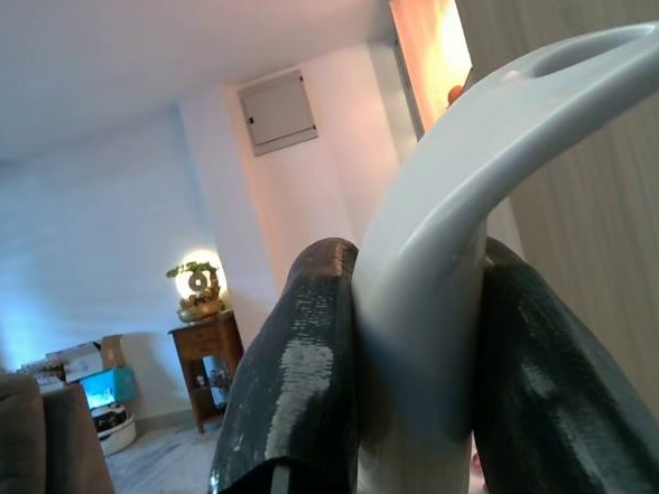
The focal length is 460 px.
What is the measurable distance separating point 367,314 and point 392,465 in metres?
0.03

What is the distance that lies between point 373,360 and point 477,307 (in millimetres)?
17

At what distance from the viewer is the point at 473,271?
0.207ft

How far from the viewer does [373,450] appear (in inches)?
3.05

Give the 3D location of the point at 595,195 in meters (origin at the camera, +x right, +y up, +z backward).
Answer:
(0.520, 0.101, -0.887)

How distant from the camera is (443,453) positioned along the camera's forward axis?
7.6 cm

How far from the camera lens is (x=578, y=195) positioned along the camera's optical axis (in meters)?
0.89

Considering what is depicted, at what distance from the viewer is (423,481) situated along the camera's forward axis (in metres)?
0.08

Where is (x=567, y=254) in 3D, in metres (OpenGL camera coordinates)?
(0.476, -0.015, -0.909)

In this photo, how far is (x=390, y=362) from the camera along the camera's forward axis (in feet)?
0.22

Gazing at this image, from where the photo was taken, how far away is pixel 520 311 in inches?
2.37

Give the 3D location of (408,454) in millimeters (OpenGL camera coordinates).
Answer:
(13, -35, -77)

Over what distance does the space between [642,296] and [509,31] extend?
1.932 ft

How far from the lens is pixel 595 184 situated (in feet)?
2.90

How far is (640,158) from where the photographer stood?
0.86m
